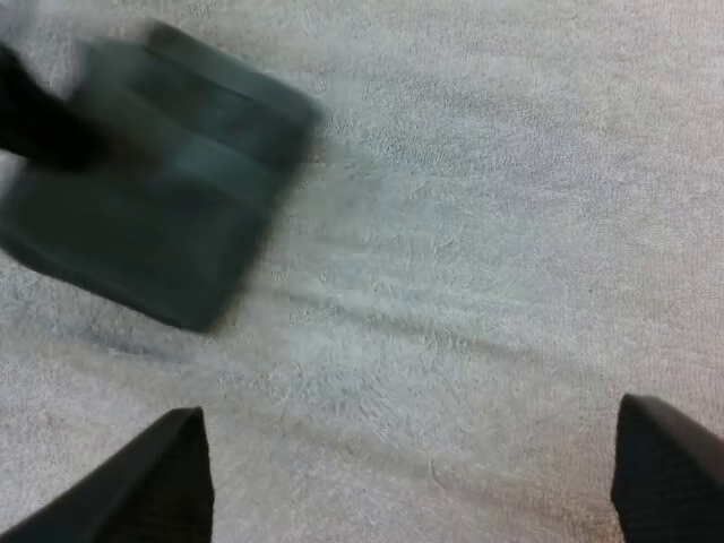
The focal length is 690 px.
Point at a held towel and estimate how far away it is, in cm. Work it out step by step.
Position in the image: (158, 221)
Opposite edges: (94, 292), (220, 51)
Size in the image = sqrt((220 - 94)^2 + (292 - 51)^2) = 272 px
Actual size ≈ 18.2 cm
Distance = focal length * actual size / size in the image = 690 * 18.2 / 272 = 46.2 cm
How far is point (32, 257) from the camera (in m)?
0.46
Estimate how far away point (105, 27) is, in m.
0.50
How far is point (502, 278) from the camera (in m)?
0.38
